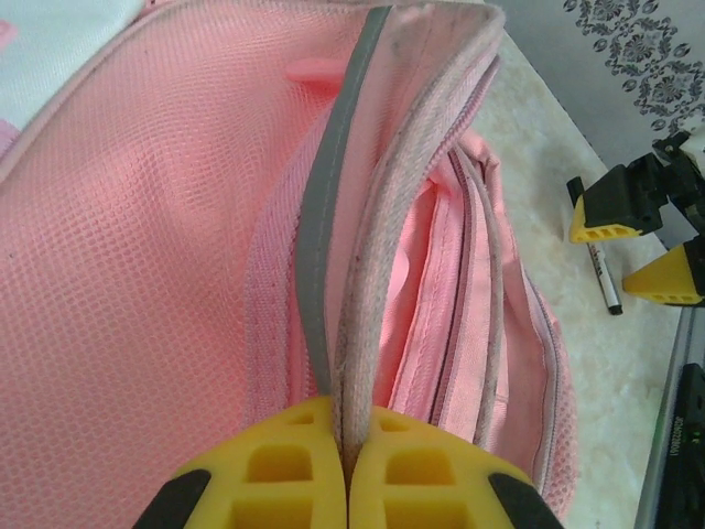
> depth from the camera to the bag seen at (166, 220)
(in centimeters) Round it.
approximately 18 centimeters
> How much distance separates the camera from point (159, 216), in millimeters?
approximately 180 millimeters
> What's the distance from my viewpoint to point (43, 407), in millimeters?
approximately 142 millimeters
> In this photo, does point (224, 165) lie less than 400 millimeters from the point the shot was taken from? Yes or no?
yes
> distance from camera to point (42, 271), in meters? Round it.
approximately 0.16 meters
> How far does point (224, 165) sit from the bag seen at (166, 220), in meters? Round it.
approximately 0.04 meters
